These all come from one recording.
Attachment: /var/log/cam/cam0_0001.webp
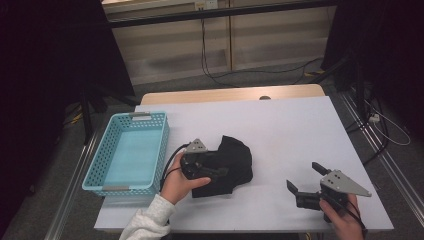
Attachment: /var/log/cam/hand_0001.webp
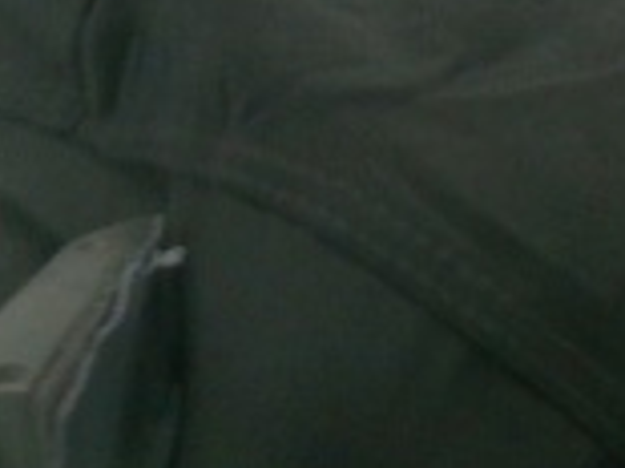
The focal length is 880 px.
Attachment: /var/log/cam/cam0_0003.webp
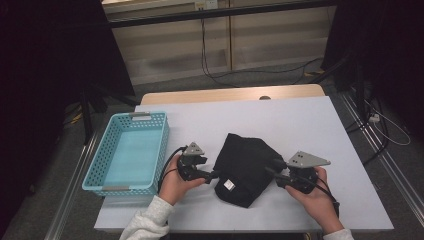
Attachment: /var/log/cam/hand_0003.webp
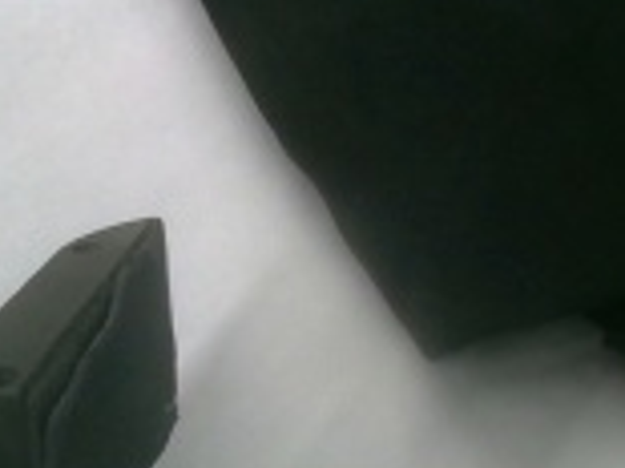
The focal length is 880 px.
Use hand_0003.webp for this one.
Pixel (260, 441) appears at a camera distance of 121 mm.
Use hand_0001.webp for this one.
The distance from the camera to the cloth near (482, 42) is 160 mm.
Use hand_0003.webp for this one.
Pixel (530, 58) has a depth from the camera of 103 mm.
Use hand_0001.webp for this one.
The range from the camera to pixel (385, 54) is 156 mm.
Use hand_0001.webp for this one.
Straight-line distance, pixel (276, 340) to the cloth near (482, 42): 69 mm.
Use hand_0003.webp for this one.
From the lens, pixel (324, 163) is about 121 mm away.
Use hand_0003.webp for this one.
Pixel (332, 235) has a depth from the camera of 136 mm.
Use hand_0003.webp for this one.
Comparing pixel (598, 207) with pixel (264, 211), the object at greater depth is pixel (264, 211).
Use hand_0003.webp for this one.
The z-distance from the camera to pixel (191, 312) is 129 mm.
